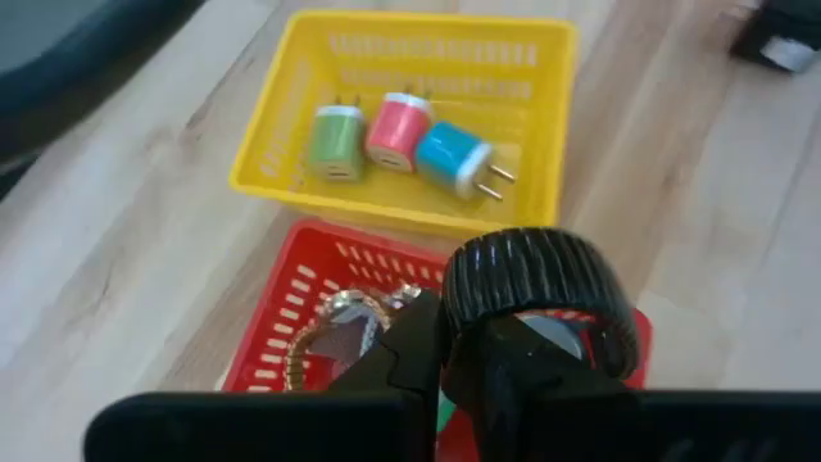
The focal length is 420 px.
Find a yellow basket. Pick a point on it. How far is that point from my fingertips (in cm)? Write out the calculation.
Where the fingertips would meet: at (451, 307), depth ≈ 11.0 cm
Yellow basket: at (491, 64), depth ≈ 22.8 cm
Forward = object depth - fingertip depth = 22.8 - 11.0 = 11.8 cm
Right of the fingertips ≈ 3.3 cm
Down from the fingertips ≈ -11.3 cm
Straight-line distance = √(forward² + right² + down²) = √(11.8² + 3.3² + (-11.3)²) = 16.7 cm
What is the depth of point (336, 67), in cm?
25.2
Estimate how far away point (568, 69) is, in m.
0.19
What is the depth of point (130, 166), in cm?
28.7
